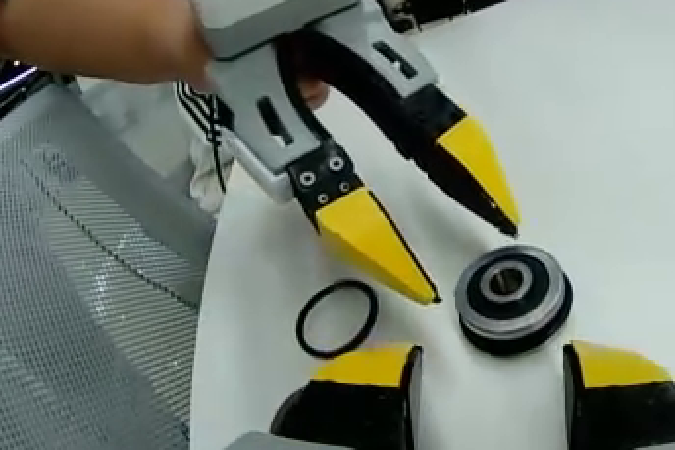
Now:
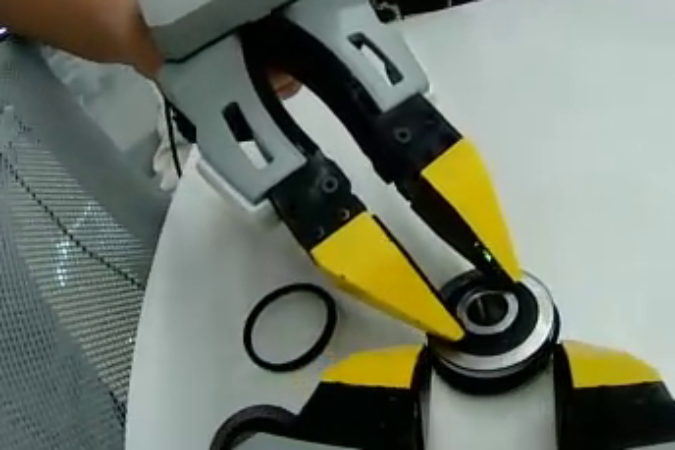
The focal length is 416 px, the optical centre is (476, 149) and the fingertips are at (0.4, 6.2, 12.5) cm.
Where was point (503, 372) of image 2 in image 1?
[519, 333]
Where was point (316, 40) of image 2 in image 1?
[344, 46]
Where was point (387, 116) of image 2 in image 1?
[407, 101]
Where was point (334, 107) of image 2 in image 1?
[361, 103]
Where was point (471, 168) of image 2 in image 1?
[477, 138]
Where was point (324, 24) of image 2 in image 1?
[351, 35]
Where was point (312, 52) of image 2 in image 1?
[341, 57]
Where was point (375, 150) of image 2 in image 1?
[397, 132]
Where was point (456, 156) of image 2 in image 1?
[463, 129]
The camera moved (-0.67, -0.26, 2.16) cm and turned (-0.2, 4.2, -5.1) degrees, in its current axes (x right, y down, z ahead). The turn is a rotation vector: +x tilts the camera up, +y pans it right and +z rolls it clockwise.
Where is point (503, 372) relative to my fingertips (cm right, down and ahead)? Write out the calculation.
Same point in image 1: (519, 333)
Lens distortion: too large to triangulate
Estimated depth ≈ 10.8 cm
Right of the camera ≈ 0.8 cm
Down from the camera ≈ 6.5 cm
Offset = (right, down, depth) - fingertips = (0.8, 6.5, 10.8) - (0.4, 6.2, 12.5) = (0.4, 0.3, -1.7) cm
Would the fingertips close on that exact spot? yes
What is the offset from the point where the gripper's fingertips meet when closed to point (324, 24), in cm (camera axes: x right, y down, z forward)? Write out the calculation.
Same point in image 1: (351, 35)
Lens distortion: too large to triangulate
Estimated depth ≈ 13.9 cm
Right of the camera ≈ -5.5 cm
Down from the camera ≈ -4.5 cm
Offset = (right, down, depth) - fingertips = (-5.5, -4.5, 13.9) - (0.4, 6.2, 12.5) = (-5.9, -10.7, 1.4) cm
Would the fingertips close on that exact spot? no
